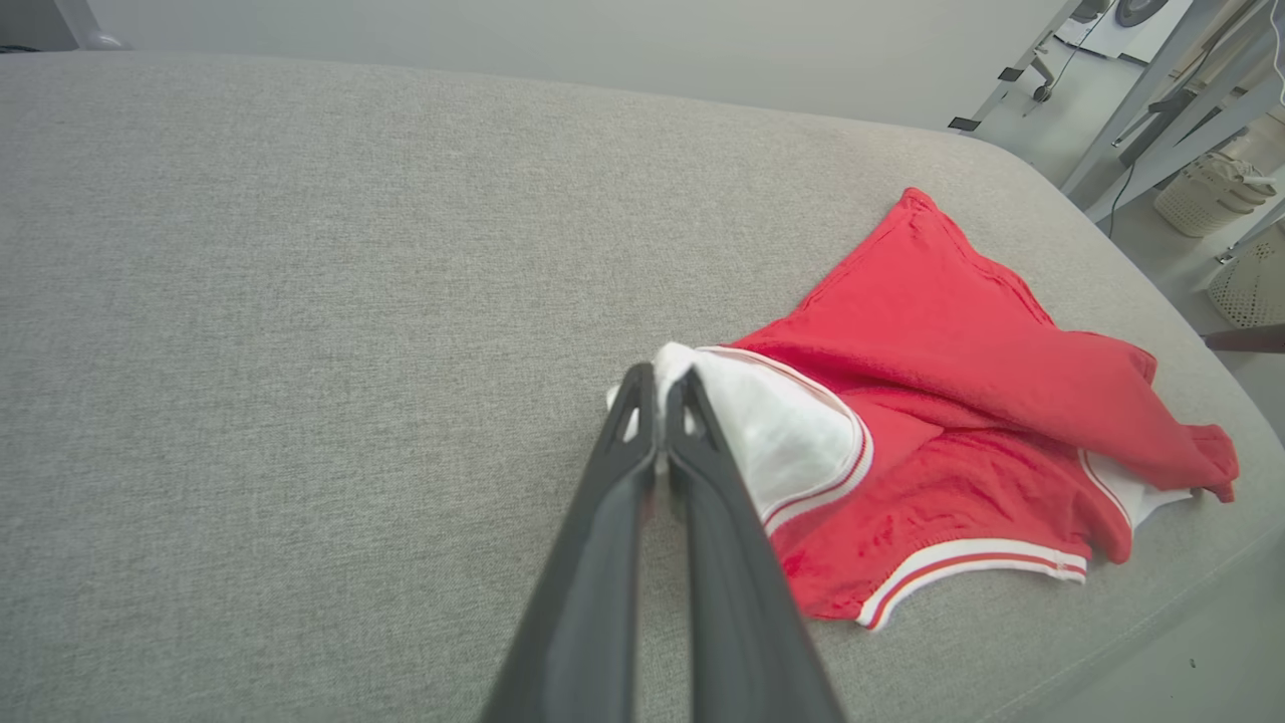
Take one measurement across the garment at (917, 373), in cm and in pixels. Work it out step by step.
True size ≈ 21.4 cm
Opposite edges: (844, 259), (1048, 575)
Size in pixels = √((1048 − 844)² + (575 − 259)²) = 376 px
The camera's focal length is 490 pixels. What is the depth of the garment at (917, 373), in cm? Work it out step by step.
Depth = focal length × true size / size in pixels = 490 × 21.4 / 376 = 27.9 cm
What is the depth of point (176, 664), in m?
0.148
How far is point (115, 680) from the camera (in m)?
0.141
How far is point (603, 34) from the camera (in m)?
0.590
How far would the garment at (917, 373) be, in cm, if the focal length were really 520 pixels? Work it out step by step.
Depth = focal length × true size / size in pixels = 520 × 21.4 / 376 = 29.6 cm
